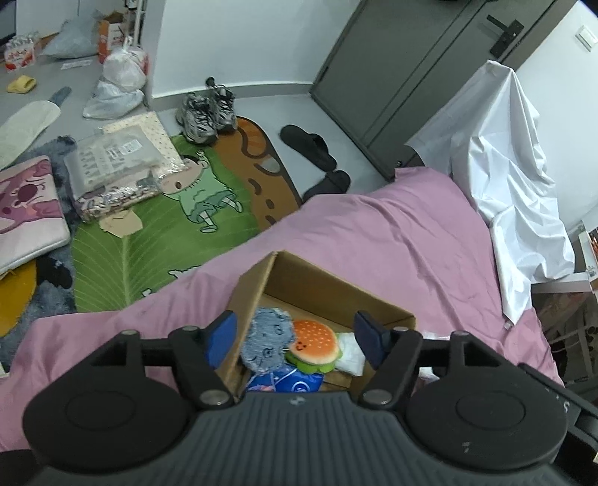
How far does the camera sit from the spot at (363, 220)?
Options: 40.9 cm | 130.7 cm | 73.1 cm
40.9 cm
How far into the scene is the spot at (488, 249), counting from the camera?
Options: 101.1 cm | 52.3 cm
52.3 cm
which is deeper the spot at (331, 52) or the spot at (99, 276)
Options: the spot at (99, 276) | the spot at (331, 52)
the spot at (331, 52)
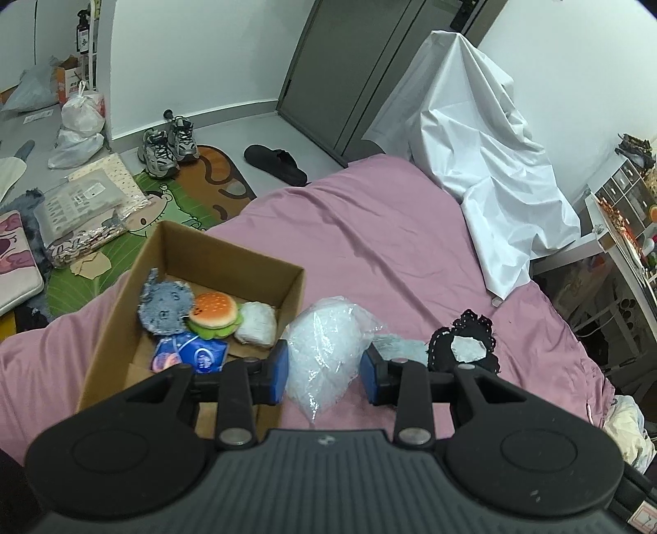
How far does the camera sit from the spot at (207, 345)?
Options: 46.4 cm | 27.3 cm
27.3 cm
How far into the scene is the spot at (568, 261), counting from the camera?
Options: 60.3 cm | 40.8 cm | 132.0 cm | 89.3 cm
60.3 cm
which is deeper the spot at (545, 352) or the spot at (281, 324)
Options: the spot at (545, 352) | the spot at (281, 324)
the spot at (545, 352)
